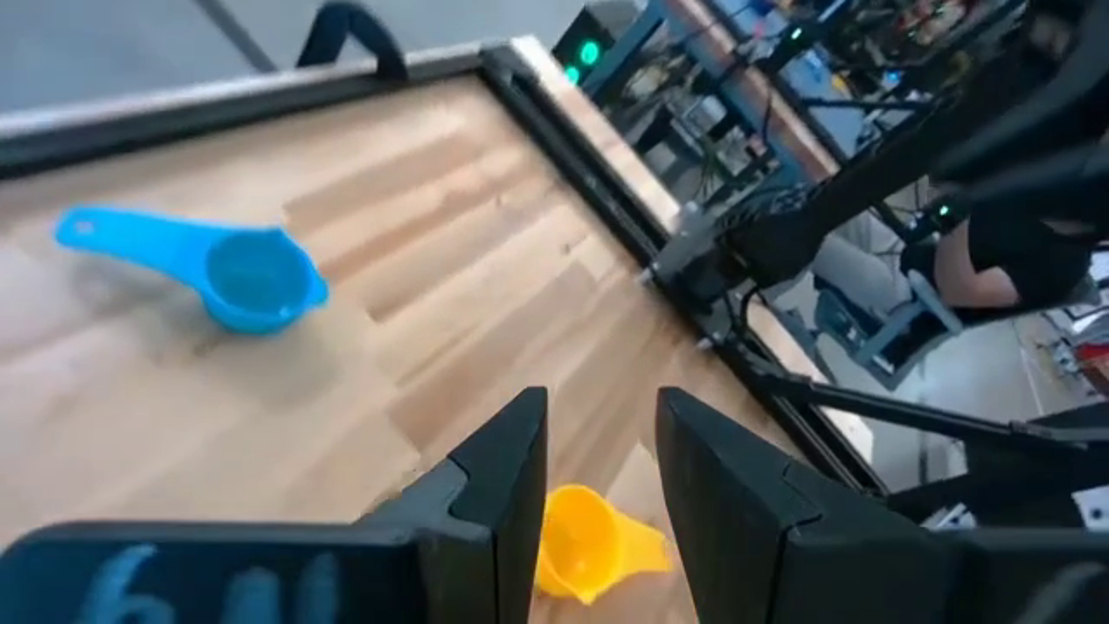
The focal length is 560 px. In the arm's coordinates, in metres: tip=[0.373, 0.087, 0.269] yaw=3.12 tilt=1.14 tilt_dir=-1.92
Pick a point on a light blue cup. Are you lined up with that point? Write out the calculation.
Light blue cup: pixel (252, 278)
Going straight down, the gripper lands: below the picture
Gap right in the picture ≈ -0.073 m
Gap up in the picture ≈ 0.188 m
Picture right, in the arm's axes = (cos(yaw), sin(yaw)) = (cos(3.12), sin(3.12)) = (-1.000, 0.022)
Picture up, in the arm's axes = (-sin(yaw), cos(yaw)) = (-0.022, -1.000)
Move = gap right × picture right + gap up × picture up = -0.073 × (-1.000, 0.022) + 0.188 × (-0.022, -1.000) = (0.069, -0.190) m
Goal = tip + move = (0.373, 0.087) + (0.069, -0.190) = (0.442, -0.103) m
Distance to move = √(0.069² + (-0.190)²) = 0.202 m
Lined up (within 0.02 m)? 0.202 ≥ 0.02, so no
